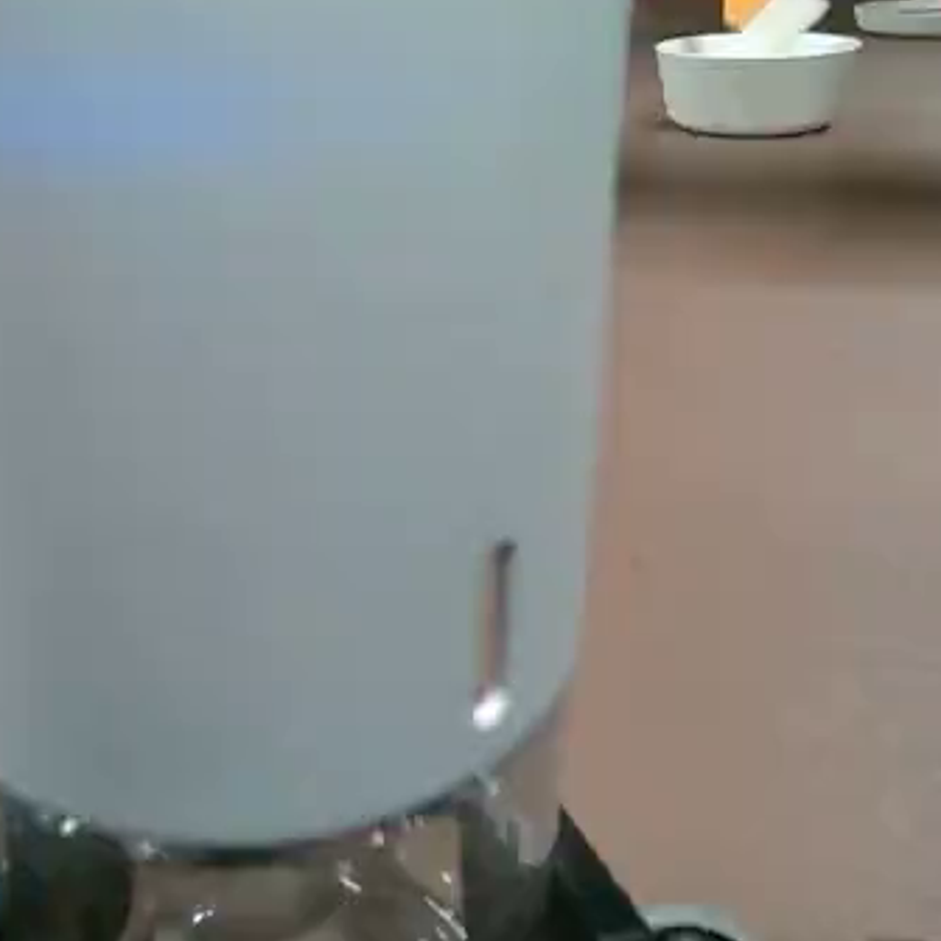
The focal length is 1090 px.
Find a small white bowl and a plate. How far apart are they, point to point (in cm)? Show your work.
Small white bowl: pixel (732, 85), depth ≈ 62.4 cm
Plate: pixel (886, 15), depth ≈ 103.7 cm
Gap across the image ≈ 36.1 cm
Depth gap = 103.7 − 62.4 = 41.3 cm
Straight-line distance = √(gap across the image² + depth gap²) = √(36.1² + 41.3²) = 54.9 cm
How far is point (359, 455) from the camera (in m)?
0.07
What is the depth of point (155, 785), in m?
0.08
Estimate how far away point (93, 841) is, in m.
0.09
